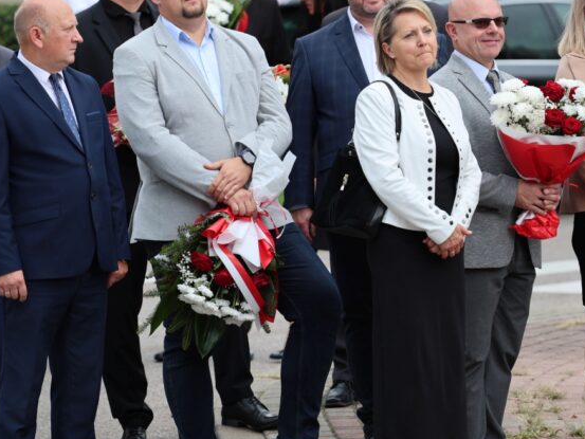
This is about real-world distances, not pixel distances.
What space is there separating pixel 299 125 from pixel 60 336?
199cm

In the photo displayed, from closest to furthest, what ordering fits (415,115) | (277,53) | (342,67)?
(415,115), (342,67), (277,53)

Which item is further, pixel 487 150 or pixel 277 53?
pixel 277 53

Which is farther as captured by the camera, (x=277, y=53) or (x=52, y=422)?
(x=277, y=53)

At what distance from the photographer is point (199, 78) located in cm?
1492

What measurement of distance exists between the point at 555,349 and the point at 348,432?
406 centimetres

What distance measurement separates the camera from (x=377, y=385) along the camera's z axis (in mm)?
13739

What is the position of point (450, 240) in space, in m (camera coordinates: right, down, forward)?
(0.58, 0.08, 13.45)

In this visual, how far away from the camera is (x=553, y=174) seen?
46.0ft

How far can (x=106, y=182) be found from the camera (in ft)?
47.5

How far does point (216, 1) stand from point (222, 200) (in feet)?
14.8

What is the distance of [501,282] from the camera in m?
14.4

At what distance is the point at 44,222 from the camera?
14.1m

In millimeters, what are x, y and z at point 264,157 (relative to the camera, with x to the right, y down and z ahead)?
(-112, -254, 14743)

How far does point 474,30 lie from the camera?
14425 millimetres

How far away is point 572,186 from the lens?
48.0 ft

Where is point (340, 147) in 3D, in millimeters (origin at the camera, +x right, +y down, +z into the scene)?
(210, -317, 15993)

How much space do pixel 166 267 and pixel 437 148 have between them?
146 cm

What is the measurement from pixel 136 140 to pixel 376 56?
3.37 ft

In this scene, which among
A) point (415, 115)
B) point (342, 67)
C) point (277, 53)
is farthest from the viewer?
point (277, 53)

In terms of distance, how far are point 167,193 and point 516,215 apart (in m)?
1.52

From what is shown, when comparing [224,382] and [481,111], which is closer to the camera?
[481,111]

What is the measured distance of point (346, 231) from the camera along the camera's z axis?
44.9 feet
